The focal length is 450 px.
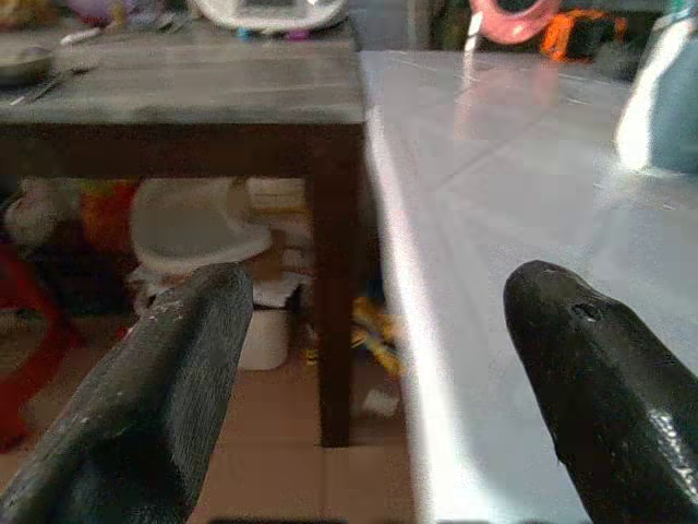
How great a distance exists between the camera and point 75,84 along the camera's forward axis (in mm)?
511

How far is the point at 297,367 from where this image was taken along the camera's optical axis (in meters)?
1.051

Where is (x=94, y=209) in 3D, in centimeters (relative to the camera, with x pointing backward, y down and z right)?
(-105.2, -12.3, -62.5)

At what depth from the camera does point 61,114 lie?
45.1 cm

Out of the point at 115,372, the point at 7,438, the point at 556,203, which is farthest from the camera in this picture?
the point at 7,438

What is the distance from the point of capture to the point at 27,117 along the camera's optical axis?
45.2cm

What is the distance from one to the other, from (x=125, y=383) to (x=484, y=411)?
13.2 centimetres

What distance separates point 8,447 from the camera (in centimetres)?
87.9

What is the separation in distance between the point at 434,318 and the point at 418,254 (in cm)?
5.1

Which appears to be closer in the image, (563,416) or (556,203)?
(563,416)

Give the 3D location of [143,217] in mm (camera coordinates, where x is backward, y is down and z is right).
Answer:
(-1021, -99, -491)

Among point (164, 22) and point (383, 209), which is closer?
point (383, 209)

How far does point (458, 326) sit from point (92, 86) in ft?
1.700

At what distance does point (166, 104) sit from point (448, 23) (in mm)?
671

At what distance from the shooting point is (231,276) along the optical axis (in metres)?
0.090

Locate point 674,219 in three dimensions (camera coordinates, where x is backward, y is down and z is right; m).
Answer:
(-0.279, -0.025, 0.202)

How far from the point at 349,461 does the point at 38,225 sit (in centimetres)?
92.0

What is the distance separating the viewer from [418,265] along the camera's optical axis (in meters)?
0.234

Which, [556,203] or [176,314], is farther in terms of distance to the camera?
[556,203]

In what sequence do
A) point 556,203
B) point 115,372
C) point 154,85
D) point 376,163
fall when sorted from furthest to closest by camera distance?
point 154,85 → point 376,163 → point 556,203 → point 115,372

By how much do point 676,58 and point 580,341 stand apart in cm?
31.5

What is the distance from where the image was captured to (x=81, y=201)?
3.476 ft

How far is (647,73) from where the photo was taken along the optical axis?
12.38 inches
